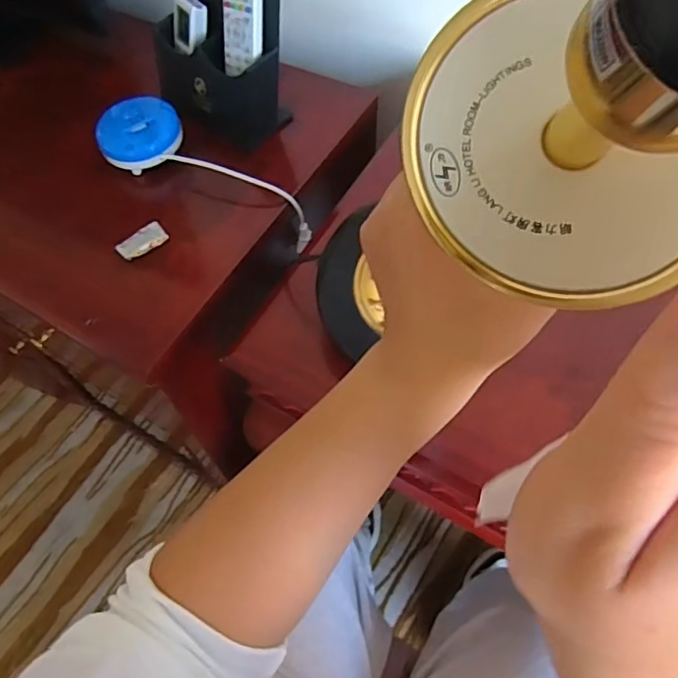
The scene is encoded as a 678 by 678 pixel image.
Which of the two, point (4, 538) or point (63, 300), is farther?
point (4, 538)

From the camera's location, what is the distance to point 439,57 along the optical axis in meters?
0.183

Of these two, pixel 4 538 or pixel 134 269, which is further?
pixel 4 538

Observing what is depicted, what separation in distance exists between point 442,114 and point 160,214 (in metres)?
0.538

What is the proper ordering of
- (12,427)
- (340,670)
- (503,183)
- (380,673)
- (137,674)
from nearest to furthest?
(503,183) → (137,674) → (340,670) → (380,673) → (12,427)

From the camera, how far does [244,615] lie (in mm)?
283

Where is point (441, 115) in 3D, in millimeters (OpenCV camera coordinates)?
(32, -72, 182)

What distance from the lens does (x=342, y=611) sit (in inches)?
24.01

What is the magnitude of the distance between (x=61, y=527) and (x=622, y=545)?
132.8cm

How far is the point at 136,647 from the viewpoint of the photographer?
0.841 feet

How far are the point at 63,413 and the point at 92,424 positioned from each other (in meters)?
0.086

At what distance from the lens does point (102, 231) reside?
638mm

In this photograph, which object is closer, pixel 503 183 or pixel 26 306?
pixel 503 183

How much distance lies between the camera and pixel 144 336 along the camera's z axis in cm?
55.1

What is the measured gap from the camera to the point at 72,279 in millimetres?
599

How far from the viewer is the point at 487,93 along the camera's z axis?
18.3 cm

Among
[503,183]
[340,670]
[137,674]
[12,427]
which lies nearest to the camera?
[503,183]

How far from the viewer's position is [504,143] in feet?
0.601

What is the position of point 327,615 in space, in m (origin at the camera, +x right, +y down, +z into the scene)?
(-0.016, 0.311, 0.601)

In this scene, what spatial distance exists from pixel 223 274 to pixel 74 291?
170 mm

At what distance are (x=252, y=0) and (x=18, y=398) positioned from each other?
1157mm

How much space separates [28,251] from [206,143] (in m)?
0.262

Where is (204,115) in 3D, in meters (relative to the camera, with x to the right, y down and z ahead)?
(-0.175, -0.285, 0.690)
